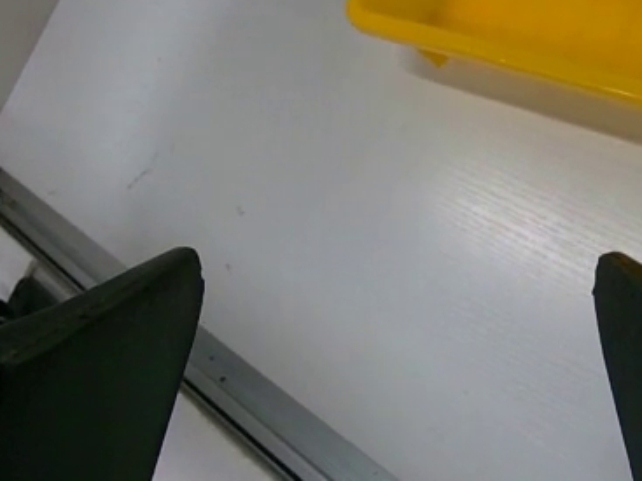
Which one is more in the foreground, the spot at 474,387 or the spot at 184,116?
the spot at 474,387

From the camera's point of view, is the spot at 112,193 or the spot at 572,271 farther away?
the spot at 112,193

Which is further into the scene, the spot at 205,362 or the spot at 469,404?
the spot at 205,362

what is distance of the spot at 452,219 to the camera
Report lengths in mm.
398 mm

